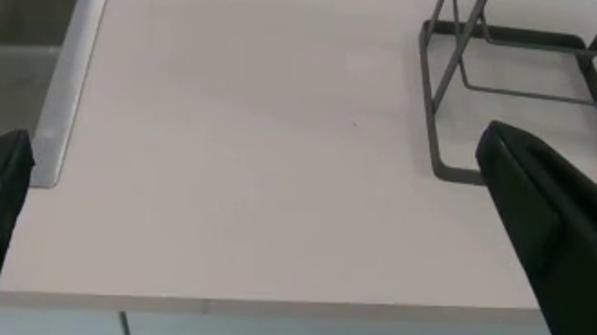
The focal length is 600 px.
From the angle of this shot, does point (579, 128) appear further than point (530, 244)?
Yes

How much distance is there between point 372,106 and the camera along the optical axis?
15.51 inches

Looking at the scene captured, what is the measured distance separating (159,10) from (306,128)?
160mm

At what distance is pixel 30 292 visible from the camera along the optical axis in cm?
27.4

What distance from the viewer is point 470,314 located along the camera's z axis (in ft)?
1.01

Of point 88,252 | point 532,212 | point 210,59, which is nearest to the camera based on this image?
point 532,212

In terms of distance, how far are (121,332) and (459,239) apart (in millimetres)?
196

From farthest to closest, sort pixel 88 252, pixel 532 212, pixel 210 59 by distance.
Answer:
1. pixel 210 59
2. pixel 88 252
3. pixel 532 212

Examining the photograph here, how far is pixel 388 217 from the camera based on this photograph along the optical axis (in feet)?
1.10

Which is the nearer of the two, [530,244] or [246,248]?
[530,244]

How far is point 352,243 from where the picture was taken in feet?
1.05

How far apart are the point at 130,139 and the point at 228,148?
60mm

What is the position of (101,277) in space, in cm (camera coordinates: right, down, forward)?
(-9.8, 5.5, 28.4)

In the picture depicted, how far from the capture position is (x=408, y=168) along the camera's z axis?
362mm

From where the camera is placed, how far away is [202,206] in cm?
32.2

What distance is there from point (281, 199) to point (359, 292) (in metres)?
0.07

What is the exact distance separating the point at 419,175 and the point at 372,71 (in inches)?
3.72

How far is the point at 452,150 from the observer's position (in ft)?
1.22

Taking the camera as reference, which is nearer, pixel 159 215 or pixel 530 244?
pixel 530 244

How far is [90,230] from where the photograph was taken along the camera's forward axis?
30.2cm

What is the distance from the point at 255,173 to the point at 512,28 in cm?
24.4

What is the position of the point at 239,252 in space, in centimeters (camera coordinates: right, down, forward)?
(-3.1, 4.4, 30.6)

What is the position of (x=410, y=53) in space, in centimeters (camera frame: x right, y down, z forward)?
(7.7, -8.0, 43.6)
